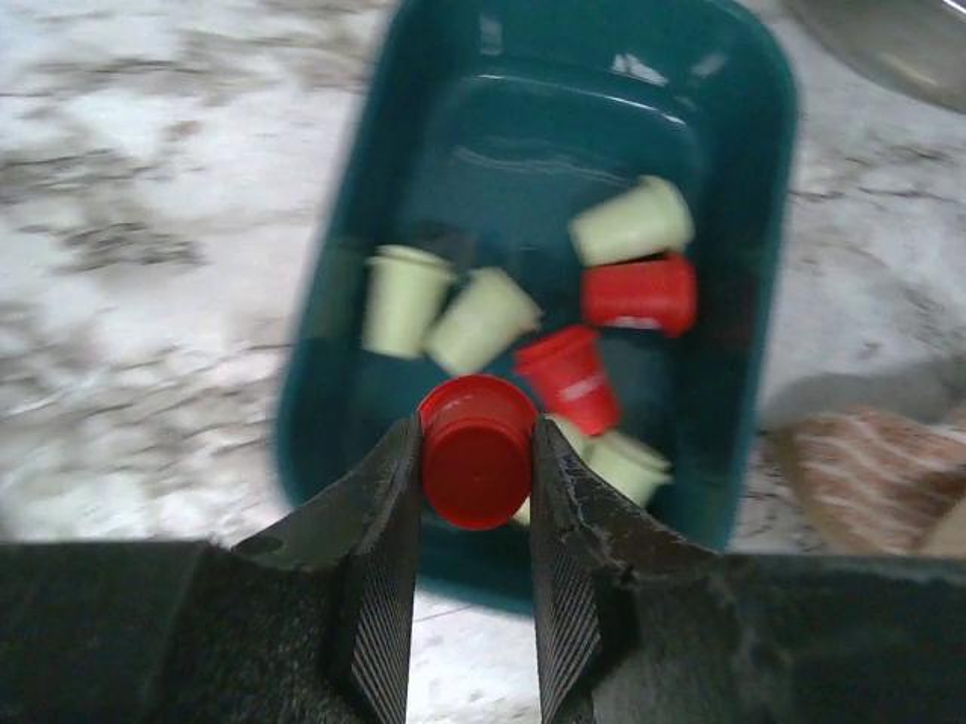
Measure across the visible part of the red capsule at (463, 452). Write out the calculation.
True size ≈ 2.2 cm
Endpoints: (423, 452), (532, 452)
Apparent size = 532 − 423 = 109 px
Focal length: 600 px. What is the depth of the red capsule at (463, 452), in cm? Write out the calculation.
Depth = focal length × true size ÷ apparent size = 600 × 2.2 ÷ 109 = 12.1 cm
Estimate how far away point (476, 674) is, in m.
0.096
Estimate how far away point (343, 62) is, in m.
0.295
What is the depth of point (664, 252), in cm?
25.9
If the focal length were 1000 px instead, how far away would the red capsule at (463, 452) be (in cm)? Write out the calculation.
Depth = focal length × true size ÷ apparent size = 1000 × 2.2 ÷ 109 = 20.2 cm
